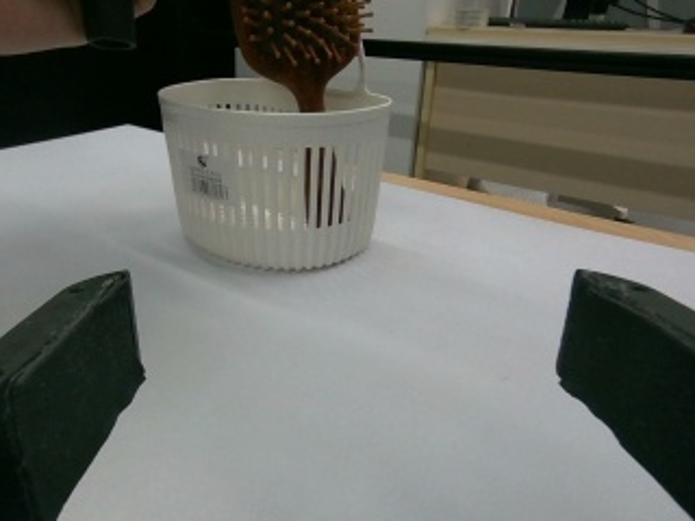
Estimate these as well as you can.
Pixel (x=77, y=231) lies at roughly thirty-four centimetres from the camera.
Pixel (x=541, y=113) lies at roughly one hundred thirty-three centimetres from the camera.
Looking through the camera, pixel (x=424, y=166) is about one hundred fifty-seven centimetres away.
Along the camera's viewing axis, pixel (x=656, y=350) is eight centimetres out.
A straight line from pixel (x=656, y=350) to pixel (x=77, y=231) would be thirty-seven centimetres long.
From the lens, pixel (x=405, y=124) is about one hundred fifty-two centimetres away.
